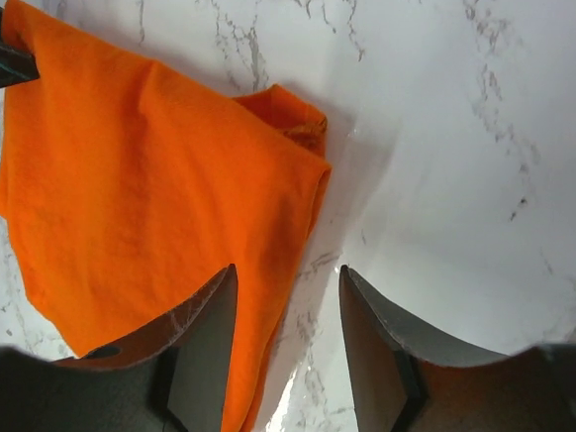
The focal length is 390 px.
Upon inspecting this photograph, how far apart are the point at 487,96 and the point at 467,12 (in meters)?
0.030

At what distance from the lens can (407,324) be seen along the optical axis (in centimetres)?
9.1

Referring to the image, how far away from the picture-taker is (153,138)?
0.627 feet

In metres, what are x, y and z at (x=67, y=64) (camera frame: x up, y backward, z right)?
(0.077, -0.199, -0.113)

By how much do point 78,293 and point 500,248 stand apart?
0.227m

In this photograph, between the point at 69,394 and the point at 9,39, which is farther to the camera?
the point at 9,39

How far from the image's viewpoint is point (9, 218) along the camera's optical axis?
0.843ft

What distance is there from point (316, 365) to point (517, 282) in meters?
0.107

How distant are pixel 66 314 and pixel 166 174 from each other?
13.3cm

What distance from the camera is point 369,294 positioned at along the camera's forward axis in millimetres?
115

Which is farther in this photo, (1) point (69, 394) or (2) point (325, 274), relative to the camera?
(2) point (325, 274)

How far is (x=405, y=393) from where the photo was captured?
6.8cm

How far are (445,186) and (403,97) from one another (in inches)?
1.54

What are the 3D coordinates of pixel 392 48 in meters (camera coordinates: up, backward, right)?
(0.066, -0.152, 0.041)

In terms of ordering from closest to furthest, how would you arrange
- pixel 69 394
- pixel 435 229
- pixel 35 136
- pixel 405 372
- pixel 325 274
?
pixel 69 394 → pixel 405 372 → pixel 435 229 → pixel 325 274 → pixel 35 136

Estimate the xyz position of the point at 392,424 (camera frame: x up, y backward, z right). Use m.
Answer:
(-0.043, -0.077, 0.021)

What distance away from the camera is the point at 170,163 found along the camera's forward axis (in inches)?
7.39

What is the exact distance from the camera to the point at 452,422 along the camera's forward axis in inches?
2.14

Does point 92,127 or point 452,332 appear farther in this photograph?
point 92,127

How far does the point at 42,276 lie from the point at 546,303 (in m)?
0.292

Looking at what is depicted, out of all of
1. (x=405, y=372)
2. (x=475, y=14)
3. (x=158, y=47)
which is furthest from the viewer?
(x=158, y=47)

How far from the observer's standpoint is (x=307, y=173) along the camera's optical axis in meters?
0.141

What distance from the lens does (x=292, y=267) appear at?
16.2 cm
